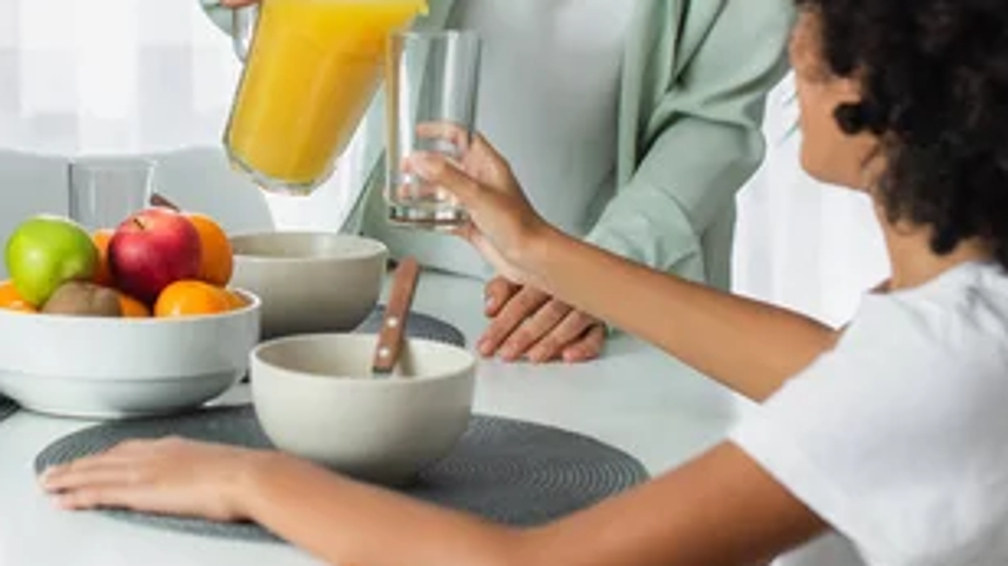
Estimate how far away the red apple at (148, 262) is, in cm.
166.7
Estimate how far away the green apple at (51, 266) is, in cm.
163.1
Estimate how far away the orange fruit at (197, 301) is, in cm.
161.9
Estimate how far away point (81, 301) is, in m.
1.604
